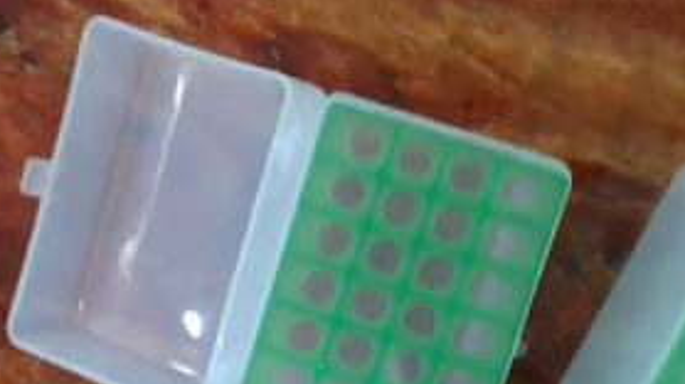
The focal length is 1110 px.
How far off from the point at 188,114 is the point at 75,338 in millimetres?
100

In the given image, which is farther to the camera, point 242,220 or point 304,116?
point 242,220

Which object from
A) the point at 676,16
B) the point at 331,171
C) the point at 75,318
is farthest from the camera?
the point at 676,16

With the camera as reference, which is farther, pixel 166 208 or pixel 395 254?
pixel 166 208

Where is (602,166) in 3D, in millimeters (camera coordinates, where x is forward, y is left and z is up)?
(488, -113, 11)

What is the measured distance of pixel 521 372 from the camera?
19.47 inches

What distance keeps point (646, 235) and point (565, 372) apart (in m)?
0.071

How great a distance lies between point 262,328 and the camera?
0.363 metres

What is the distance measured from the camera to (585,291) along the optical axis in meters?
0.491

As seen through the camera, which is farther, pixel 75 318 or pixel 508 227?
pixel 75 318

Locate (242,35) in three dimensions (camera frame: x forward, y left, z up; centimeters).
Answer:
(49.1, 4.4, 6.9)

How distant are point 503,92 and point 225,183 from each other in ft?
0.421

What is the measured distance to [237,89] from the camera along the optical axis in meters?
0.456

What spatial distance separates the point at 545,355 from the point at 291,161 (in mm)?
185

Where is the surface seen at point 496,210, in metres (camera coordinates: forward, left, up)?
(0.361, -0.050, -0.006)

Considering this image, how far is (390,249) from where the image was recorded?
0.362 metres

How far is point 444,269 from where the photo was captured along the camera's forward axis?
36.3cm

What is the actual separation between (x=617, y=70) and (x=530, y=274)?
156 millimetres

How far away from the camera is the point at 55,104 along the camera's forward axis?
49.6 cm

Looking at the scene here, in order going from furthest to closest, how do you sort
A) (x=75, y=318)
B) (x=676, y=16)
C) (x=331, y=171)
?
1. (x=676, y=16)
2. (x=75, y=318)
3. (x=331, y=171)

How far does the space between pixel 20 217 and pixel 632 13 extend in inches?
11.17

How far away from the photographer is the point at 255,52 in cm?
49.1

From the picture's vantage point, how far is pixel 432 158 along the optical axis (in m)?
0.360
